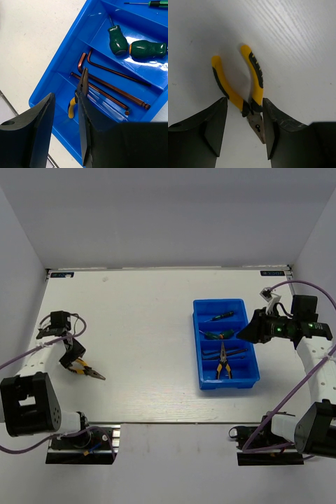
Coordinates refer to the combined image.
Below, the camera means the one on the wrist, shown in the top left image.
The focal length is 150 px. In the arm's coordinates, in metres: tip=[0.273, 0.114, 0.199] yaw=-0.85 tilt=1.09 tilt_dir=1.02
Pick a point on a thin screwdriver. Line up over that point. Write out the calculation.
Thin screwdriver: pixel (155, 3)
Going straight down, the gripper lands at: (111, 97)
Error right in the image ≈ 0.089 m
Error up in the image ≈ 0.174 m
Image right, in the arm's axes = (cos(yaw), sin(yaw)) = (cos(-0.85), sin(-0.85)) = (0.660, -0.751)
Image up, in the arm's axes = (-sin(yaw), cos(yaw)) = (0.751, 0.660)
Move = error right × image right + error up × image up = 0.089 × (0.660, -0.751) + 0.174 × (0.751, 0.660) = (0.189, 0.048) m
Goal = tip + move = (0.273, 0.114) + (0.189, 0.048) = (0.462, 0.162) m
Length of the move = √(0.189² + 0.048²) = 0.195 m
Lined up already (within 0.02 m)? 0.195 ≥ 0.02, so no
